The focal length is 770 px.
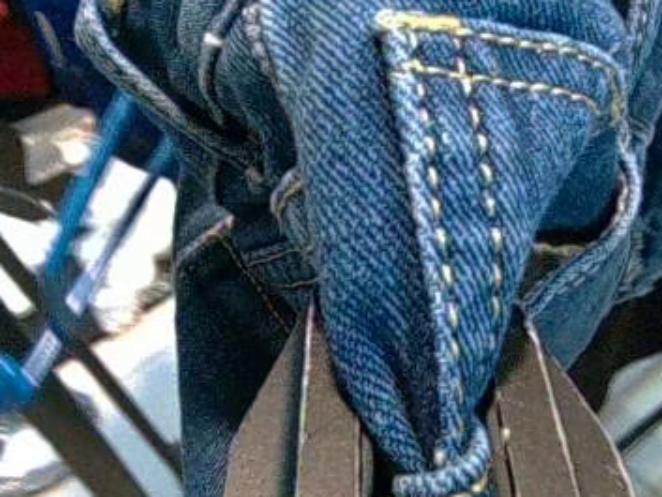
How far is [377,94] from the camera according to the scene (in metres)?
0.076

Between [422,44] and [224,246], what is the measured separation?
7.9cm

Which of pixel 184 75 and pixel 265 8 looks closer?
pixel 265 8

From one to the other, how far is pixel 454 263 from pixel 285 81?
0.027m

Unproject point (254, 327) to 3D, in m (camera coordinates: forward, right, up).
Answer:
(0.146, -0.014, -0.015)

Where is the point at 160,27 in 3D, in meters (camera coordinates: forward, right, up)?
(0.125, -0.028, 0.037)

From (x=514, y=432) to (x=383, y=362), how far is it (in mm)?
14

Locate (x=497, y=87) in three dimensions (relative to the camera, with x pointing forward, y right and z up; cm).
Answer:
(7.8, 1.7, 1.7)

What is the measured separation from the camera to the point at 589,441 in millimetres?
74

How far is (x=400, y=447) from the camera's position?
0.074 m

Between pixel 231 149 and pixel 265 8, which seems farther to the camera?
pixel 231 149

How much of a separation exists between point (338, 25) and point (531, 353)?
40mm

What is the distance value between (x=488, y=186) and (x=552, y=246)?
0.035m

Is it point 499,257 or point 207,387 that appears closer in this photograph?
point 499,257

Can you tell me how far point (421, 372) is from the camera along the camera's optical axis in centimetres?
7.5

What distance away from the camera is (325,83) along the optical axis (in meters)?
0.078

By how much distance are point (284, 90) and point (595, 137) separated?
3.8cm

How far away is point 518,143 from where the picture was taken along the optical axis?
77 mm

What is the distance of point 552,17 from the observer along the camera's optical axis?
86 mm

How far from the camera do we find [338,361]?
0.077m

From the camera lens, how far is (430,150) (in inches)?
2.88
